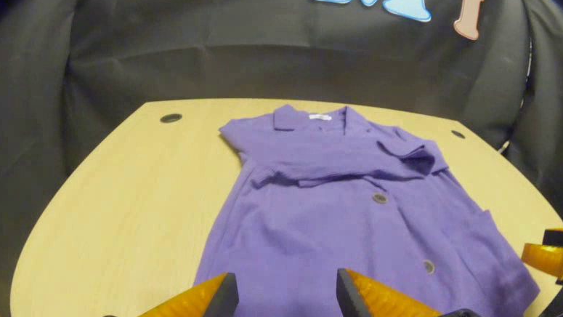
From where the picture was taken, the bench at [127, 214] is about 27 cm away.
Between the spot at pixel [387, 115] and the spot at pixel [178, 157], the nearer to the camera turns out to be the spot at pixel [178, 157].
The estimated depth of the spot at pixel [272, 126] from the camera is 51 cm.
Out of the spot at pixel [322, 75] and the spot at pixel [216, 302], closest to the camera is the spot at pixel [216, 302].
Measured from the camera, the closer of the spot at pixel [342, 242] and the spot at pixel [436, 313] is the spot at pixel [436, 313].
